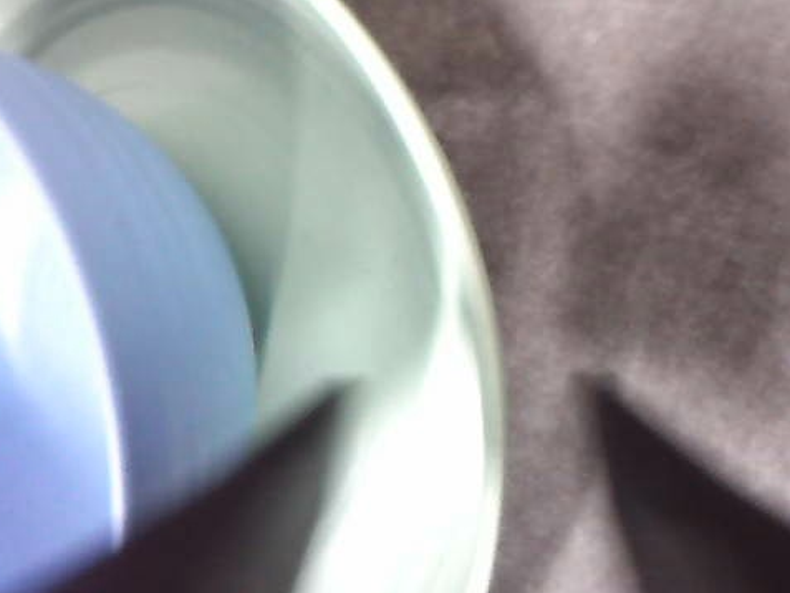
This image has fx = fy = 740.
**Could you tell me the side and height adjustment to line the gripper up with the green plate at (368,206) in inches? Just the number. Use signs: + is right and down.**
[-0.8, -0.8]

**Measure the gap from the fingertips to the blue bowl at (37,371). In inches, please. Just the number.**
4.5

**Along the direction of approach, how far does the green plate at (368,206) lie ahead of the tips in inches? Just the number.**
1.5

